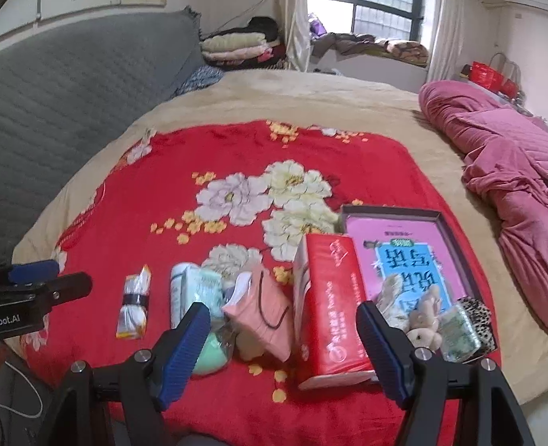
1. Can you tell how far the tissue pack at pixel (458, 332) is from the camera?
232 mm
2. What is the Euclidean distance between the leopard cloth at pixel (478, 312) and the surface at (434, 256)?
142 mm
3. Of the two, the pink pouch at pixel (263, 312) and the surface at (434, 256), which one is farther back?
The surface at (434, 256)
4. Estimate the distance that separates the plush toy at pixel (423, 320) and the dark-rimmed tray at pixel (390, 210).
237 mm
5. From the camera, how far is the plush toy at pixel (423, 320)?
253 mm
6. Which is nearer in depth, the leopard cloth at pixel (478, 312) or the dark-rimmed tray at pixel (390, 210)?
The leopard cloth
